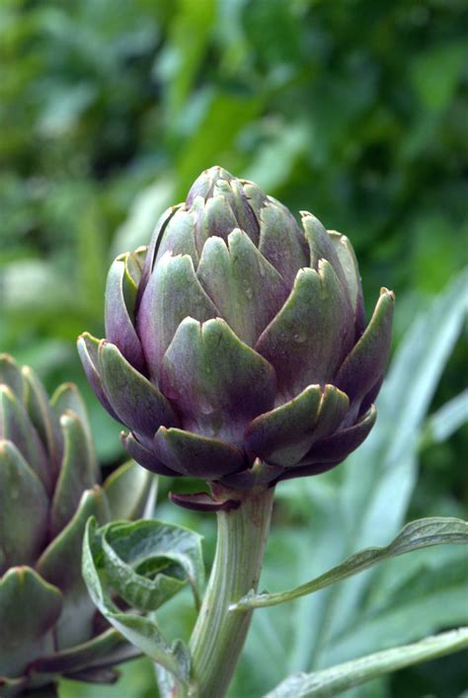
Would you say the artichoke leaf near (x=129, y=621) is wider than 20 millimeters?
Yep.
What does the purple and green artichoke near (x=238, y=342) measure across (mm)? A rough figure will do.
98 millimeters.
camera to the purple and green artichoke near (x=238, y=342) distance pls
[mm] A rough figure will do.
471 millimeters.
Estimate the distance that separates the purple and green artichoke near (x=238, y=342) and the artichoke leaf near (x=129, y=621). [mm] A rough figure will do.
106 millimeters.
